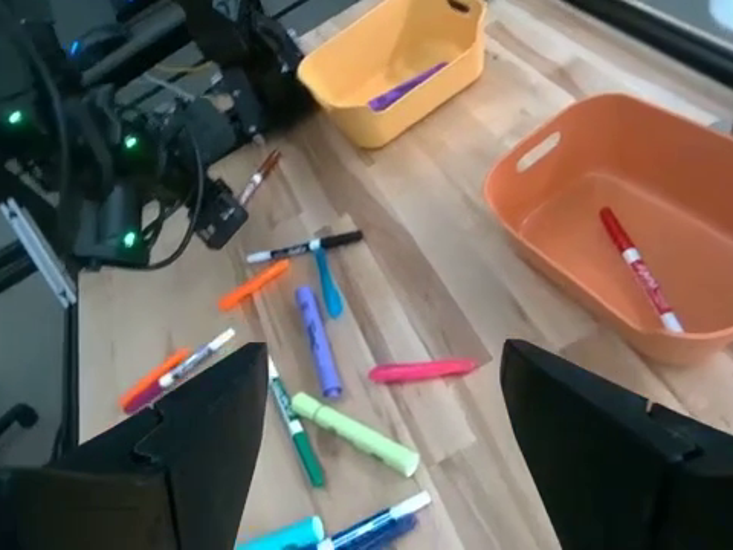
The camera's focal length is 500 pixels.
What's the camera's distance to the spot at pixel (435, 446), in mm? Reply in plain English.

The spot at pixel (435, 446) is at a depth of 378 mm.

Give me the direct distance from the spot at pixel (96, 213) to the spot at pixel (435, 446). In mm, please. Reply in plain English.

Straight-line distance, the spot at pixel (96, 213) to the spot at pixel (435, 446): 334 mm.

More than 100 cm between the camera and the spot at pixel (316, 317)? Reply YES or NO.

NO.

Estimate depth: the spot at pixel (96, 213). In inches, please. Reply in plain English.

From the viewpoint of this photo, the spot at pixel (96, 213) is 15.9 in away.

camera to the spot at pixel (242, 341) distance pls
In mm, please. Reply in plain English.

The estimated depth of the spot at pixel (242, 341) from the camera is 496 mm.

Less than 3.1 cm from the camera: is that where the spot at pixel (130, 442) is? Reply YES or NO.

NO.

